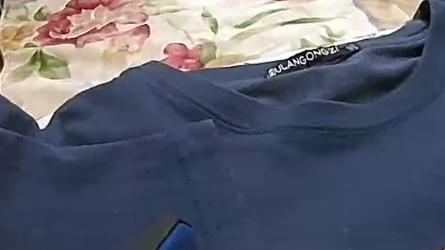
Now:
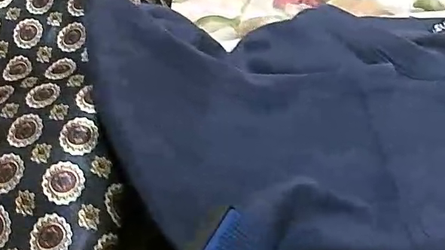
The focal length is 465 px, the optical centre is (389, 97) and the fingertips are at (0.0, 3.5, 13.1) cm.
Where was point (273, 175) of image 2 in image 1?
out of view
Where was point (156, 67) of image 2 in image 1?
out of view
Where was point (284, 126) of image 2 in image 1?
[95, 205]
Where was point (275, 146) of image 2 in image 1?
[83, 229]
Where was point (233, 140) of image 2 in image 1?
[35, 227]
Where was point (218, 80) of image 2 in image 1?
[22, 160]
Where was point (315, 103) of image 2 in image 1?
[131, 175]
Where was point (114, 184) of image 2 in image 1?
out of view
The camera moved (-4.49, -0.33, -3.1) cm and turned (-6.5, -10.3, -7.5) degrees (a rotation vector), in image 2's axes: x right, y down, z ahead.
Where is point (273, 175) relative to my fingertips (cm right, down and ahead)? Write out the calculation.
In image 1: out of view, so can't triangulate
Depth by eye ≈ 19.2 cm
Right of the camera ≈ -5.0 cm
Down from the camera ≈ 3.3 cm
Offset = (right, down, depth) - fingertips = (-5.0, 3.3, 19.2) - (0.0, 3.5, 13.1) = (-5.0, -0.2, 6.1) cm
Between the fingers? no
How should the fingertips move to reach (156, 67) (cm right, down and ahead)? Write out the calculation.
In image 1: out of view, so can't triangulate
Depth by eye ≈ 17.2 cm
Right of the camera ≈ -9.5 cm
Down from the camera ≈ -1.2 cm
Offset = (right, down, depth) - fingertips = (-9.5, -1.2, 17.2) - (0.0, 3.5, 13.1) = (-9.5, -4.7, 4.1) cm
Between the fingers? no
